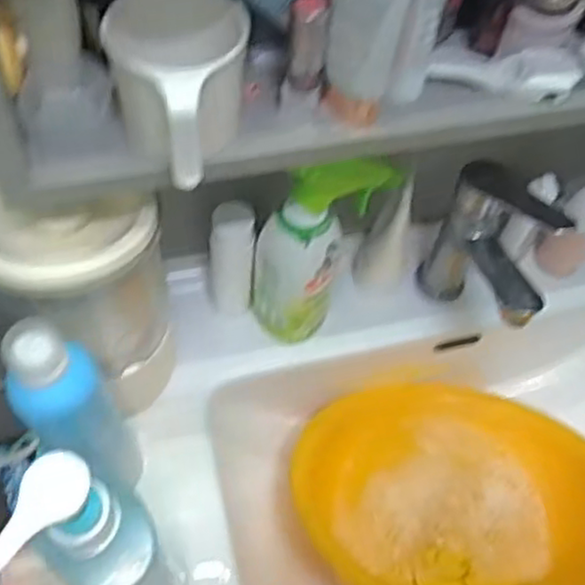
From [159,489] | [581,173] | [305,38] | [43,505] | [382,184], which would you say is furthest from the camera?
[581,173]

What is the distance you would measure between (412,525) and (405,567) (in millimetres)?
41

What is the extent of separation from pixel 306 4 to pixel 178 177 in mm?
117

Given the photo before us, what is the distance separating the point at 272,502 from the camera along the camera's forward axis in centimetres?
71.2

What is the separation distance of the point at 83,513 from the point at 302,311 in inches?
12.42

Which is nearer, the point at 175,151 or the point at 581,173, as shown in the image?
the point at 175,151

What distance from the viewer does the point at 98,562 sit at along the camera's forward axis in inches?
15.86

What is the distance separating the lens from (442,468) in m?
0.754

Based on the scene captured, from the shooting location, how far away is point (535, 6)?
0.470 metres

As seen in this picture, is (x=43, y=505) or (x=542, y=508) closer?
(x=43, y=505)

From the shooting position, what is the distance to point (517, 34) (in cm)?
47.8

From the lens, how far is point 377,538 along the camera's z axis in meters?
0.713

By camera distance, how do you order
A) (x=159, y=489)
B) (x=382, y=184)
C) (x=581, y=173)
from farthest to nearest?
1. (x=581, y=173)
2. (x=159, y=489)
3. (x=382, y=184)

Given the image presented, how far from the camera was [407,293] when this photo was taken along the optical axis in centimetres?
74.4

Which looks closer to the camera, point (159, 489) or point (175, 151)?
point (175, 151)

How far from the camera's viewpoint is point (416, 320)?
745 mm

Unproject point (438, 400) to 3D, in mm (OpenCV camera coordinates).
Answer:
(156, 115, 757)

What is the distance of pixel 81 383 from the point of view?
44.9cm

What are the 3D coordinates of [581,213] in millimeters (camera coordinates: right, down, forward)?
(282, -78, 694)

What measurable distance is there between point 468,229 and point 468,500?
29.4cm

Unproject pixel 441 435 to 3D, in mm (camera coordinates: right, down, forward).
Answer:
(159, 152, 758)

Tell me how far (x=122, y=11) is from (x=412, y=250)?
1.480 feet

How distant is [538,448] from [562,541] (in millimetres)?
95
